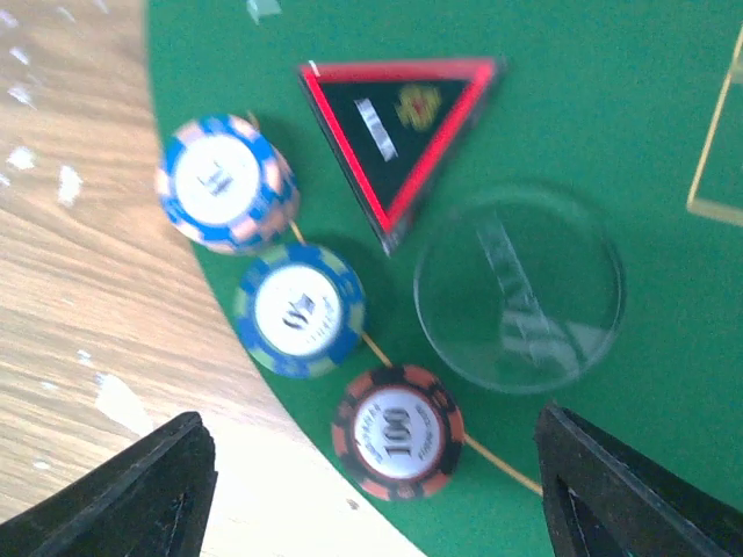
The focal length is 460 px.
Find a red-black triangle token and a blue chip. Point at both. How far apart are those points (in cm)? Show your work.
Red-black triangle token: at (390, 116), depth ≈ 14.0 cm
Blue chip: at (300, 302), depth ≈ 13.7 cm
Offset across the image ≈ 6.4 cm
Depth offset = 14.0 - 13.7 = 0.3 cm
Distance = sqrt(offset across the image^2 + depth offset^2) = sqrt(6.4^2 + 0.3^2) = 6.4 cm
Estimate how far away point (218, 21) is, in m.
0.164
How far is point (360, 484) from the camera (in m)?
0.136
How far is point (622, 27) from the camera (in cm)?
14.0
